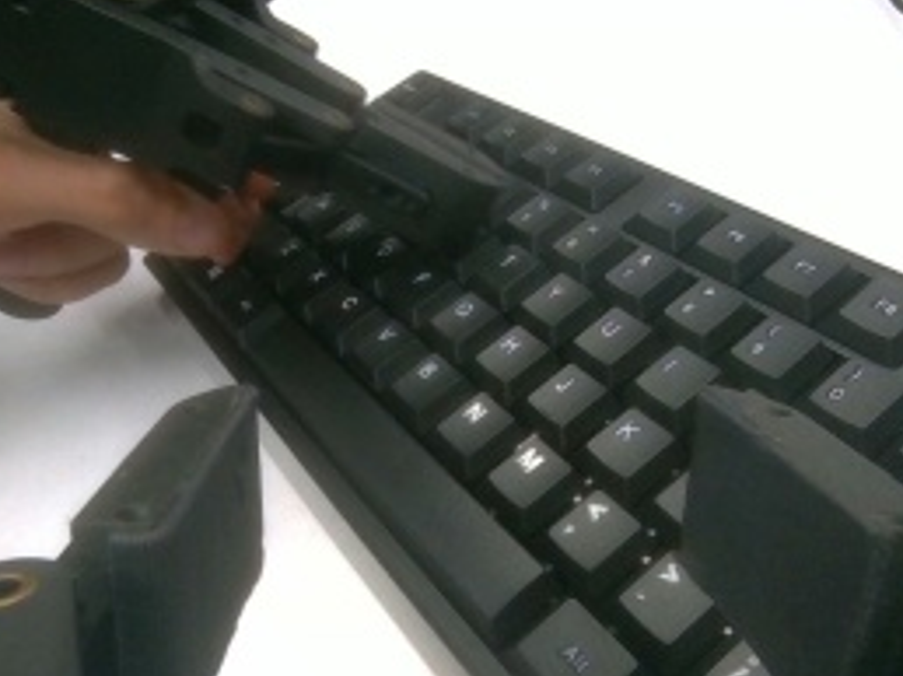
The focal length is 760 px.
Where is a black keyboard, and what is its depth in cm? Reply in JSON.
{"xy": [481, 376], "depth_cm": 18.3}
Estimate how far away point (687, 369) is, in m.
0.16
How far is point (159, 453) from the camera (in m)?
0.08
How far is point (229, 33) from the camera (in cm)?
19.3
